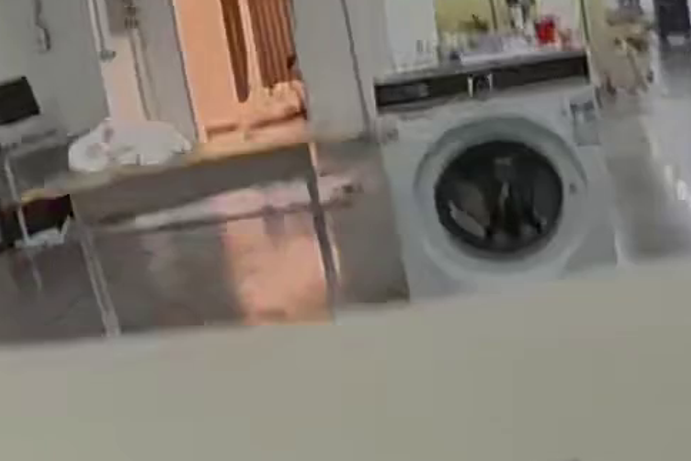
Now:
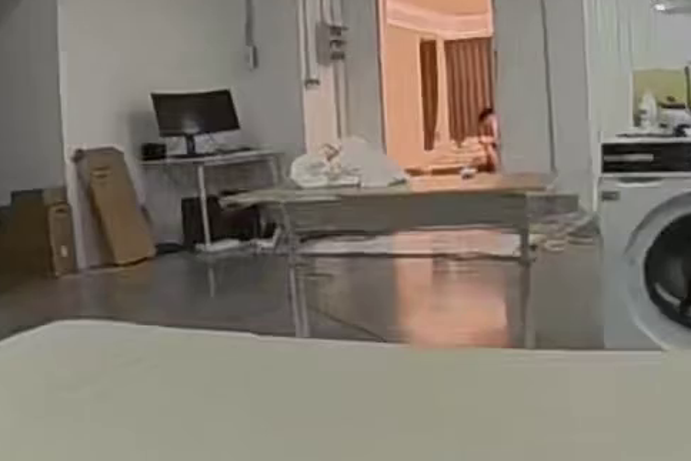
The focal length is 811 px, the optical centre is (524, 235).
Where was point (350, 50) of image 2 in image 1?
[143, 16]
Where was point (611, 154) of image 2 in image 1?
[386, 93]
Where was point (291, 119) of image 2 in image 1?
[92, 96]
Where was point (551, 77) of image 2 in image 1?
[350, 16]
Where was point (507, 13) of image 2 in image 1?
out of view
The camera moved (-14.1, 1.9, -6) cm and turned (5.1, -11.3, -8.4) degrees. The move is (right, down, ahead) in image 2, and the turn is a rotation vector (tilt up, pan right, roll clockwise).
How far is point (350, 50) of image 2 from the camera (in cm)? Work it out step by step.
Match in image 1: (143, 16)
Lens distortion: too large to triangulate
Depth by eye ≈ 762.8 cm
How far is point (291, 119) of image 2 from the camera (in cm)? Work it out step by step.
Match in image 1: (92, 96)
Lens distortion: too large to triangulate
Depth by eye ≈ 703.2 cm
